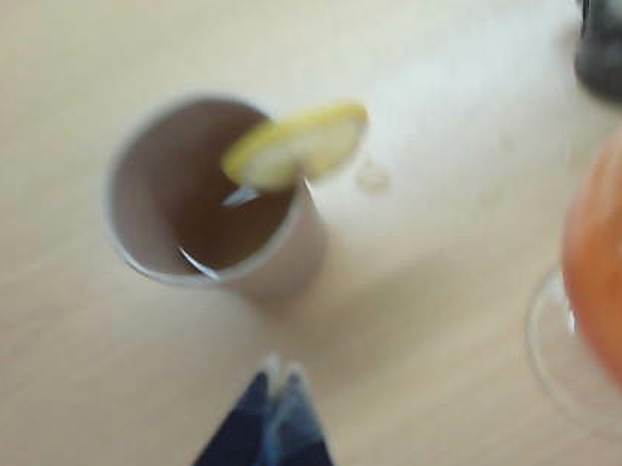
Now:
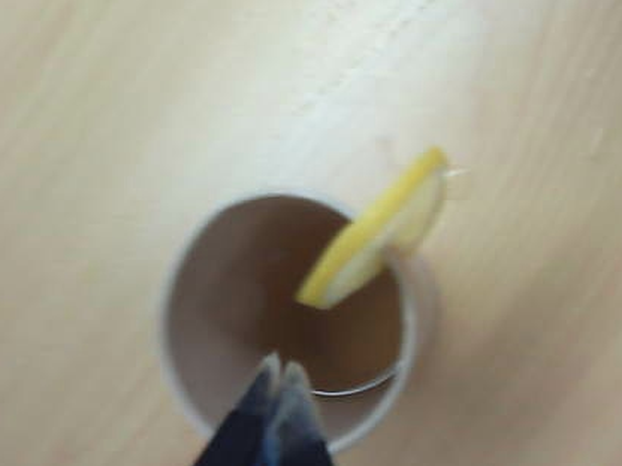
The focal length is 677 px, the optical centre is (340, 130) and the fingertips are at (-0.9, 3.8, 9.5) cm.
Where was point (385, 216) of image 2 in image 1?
[306, 127]
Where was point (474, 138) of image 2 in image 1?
[401, 151]
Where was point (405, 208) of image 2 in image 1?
[323, 131]
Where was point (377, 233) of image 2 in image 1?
[296, 138]
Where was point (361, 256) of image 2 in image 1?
[279, 152]
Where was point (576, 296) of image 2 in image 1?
[425, 294]
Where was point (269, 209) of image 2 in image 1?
[229, 116]
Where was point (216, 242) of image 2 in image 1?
[180, 125]
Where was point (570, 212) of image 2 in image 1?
[448, 232]
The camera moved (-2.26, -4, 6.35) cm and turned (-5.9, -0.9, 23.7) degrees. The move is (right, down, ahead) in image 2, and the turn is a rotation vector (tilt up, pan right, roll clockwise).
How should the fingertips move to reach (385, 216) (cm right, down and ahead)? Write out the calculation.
Match in image 1: (306, 127)
Lens distortion: small
Corrected for the turn = (306, 127) rotated by (5.9, 0.9, -23.7) degrees = (304, 71)
Disparity in y = 71 - 216 = -145 px
Pixels from centre = 71 - 130 = -59 px
Depth = (focal length × move down - pixels from centre × move ahead) / disparity = (677 × (-4) - (-59) × 6.35) / (-145) = (-2708 - (-374.65)) / (-145) = -2333.35 / (-145) = 16.1 cm
Right of the camera = (x - centre x) × depth / focal length = (385 - 340) × 16.1 / 677 = 1.1 cm
Down from the camera = (y - centre y) × depth / focal length = (216 - 130) × 16.1 / 677 = 2.0 cm
Offset = (right, down, depth) - fingertips = (1.1, 2.0, 16.1) - (-0.9, 3.8, 9.5) = (2.0, -1.8, 6.6) cm
If I closed now, would that point be between the fingertips? no
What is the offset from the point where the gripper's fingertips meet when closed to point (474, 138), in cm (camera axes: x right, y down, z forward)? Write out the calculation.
Match in image 1: (401, 151)
Lens distortion: small
Corrected for the turn = (401, 151) rotated by (5.9, 0.9, -23.7) degrees = (401, 54)
Disparity in y = 54 - 138 = -84 px
Pixels from centre = 54 - 130 = -76 px
Depth = (focal length × move down - pixels from centre × move ahead) / disparity = (677 × (-4) - (-76) × 6.35) / (-84) = (-2708 - (-482.6)) / (-84) = -2225.4 / (-84) = 26.5 cm
Right of the camera = (x - centre x) × depth / focal length = (474 - 340) × 26.5 / 677 = 5.2 cm
Down from the camera = (y - centre y) × depth / focal length = (138 - 130) × 26.5 / 677 = 0.3 cm
Offset = (right, down, depth) - fingertips = (5.2, 0.3, 26.5) - (-0.9, 3.8, 9.5) = (6.1, -3.5, 17.0) cm
If I closed now, would that point be between the fingertips? no
